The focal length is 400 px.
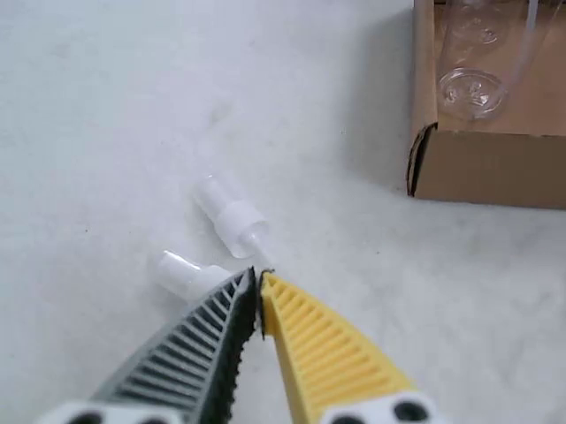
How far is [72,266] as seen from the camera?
0.21 metres

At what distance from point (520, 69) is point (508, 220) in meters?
0.10

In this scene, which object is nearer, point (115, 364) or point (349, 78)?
point (115, 364)

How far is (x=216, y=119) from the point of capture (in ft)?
0.81

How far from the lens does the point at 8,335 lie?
191 millimetres

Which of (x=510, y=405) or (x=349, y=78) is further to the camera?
(x=349, y=78)

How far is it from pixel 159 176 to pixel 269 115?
74 millimetres

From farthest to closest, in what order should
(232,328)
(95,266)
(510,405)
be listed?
1. (95,266)
2. (510,405)
3. (232,328)

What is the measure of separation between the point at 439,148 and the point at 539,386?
9.8 cm

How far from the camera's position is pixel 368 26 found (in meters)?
0.27

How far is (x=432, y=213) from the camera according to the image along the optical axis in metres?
0.19

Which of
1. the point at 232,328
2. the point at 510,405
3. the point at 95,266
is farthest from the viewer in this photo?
the point at 95,266

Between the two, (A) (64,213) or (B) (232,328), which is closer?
(B) (232,328)

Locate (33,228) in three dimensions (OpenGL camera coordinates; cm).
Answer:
(-14.0, -0.9, -22.3)

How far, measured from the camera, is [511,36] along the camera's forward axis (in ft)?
0.80

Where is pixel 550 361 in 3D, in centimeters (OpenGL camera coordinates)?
(10.2, -5.8, -15.3)

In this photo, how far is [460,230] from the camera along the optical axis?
18.6cm

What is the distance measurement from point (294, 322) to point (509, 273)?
0.12 m

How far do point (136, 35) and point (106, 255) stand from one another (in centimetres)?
18.5

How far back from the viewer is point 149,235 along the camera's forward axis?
209 millimetres

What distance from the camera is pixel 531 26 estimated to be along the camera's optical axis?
0.24 meters

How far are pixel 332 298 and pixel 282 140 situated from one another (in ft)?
0.32

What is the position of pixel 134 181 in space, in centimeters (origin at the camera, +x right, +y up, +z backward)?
(-8.6, 1.8, -23.0)
